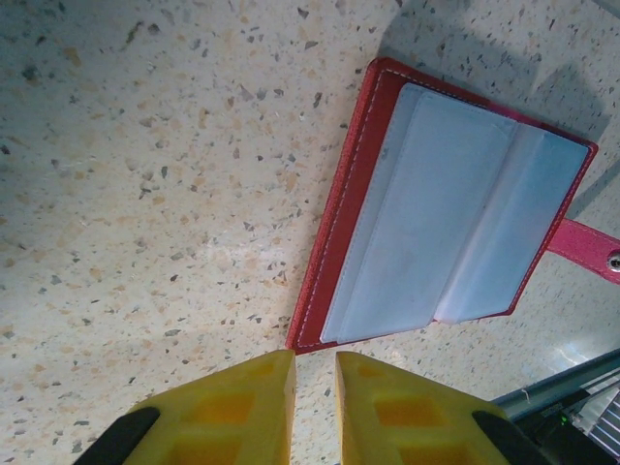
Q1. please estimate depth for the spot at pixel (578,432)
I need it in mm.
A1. 392 mm

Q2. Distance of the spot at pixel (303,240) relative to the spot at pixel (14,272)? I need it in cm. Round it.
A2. 8 cm

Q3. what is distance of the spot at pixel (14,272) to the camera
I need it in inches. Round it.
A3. 3 in

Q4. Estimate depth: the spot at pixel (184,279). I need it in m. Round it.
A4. 0.11 m

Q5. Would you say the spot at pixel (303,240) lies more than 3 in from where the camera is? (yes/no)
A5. yes

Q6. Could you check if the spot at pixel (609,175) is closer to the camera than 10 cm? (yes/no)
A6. no

